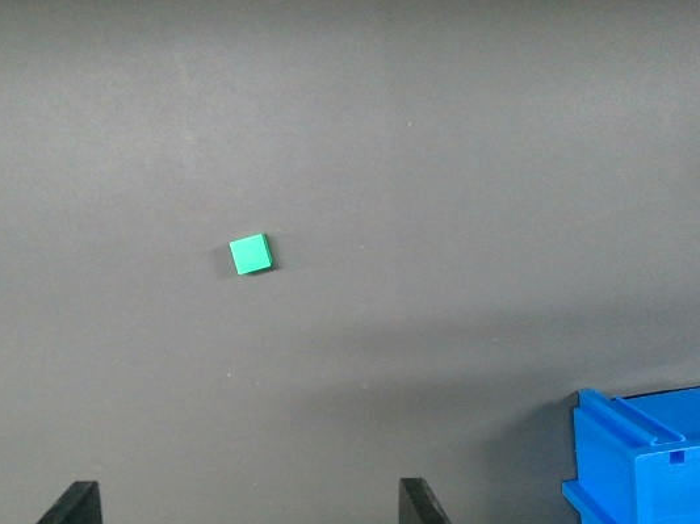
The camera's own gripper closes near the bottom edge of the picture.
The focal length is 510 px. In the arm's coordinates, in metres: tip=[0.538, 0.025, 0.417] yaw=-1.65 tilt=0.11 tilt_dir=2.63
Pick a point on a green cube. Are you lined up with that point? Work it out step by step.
Green cube: at (251, 255)
Where the gripper would land: (292, 304)
Offset right in the image ≈ -0.041 m
Offset up in the image ≈ 0.059 m
Image right, in the arm's axes = (cos(yaw), sin(yaw)) = (cos(-1.65), sin(-1.65)) = (-0.079, -0.997)
Image up, in the arm's axes = (-sin(yaw), cos(yaw)) = (0.997, -0.079)
Move = offset right * image right + offset up * image up = -0.041 * (-0.079, -0.997) + 0.059 * (0.997, -0.079) = (0.062, 0.036) m
Goal = tip + move = (0.538, 0.025) + (0.062, 0.036) = (0.600, 0.061) m
Distance to move = sqrt(0.062^2 + 0.036^2) = 0.072 m
Lined up (within 0.02 m)? 0.072 >= 0.02, so no
